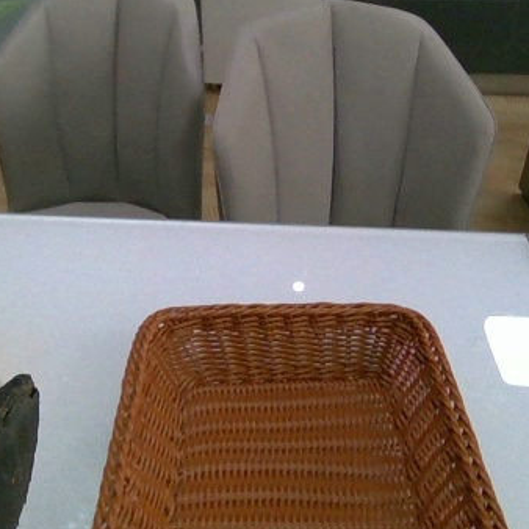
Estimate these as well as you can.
relative position of the brown basket at (295, 468) wrt fingertips in gripper coords
(in cm) No need to be exact. Don't use digits.
right: three centimetres; down: thirty-one centimetres; forward: twenty-five centimetres
